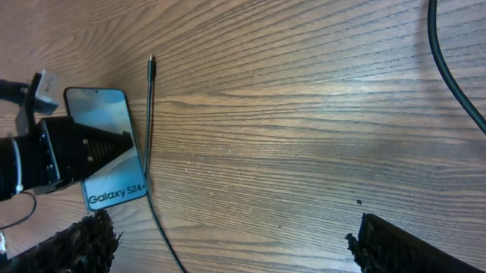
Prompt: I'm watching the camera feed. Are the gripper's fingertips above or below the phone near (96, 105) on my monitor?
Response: Below

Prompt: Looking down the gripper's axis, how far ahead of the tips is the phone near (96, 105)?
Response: About 236 mm

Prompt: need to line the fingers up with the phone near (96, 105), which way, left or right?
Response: Left

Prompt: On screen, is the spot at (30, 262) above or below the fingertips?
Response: Below

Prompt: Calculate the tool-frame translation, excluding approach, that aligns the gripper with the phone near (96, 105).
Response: Left 191 mm and down 27 mm

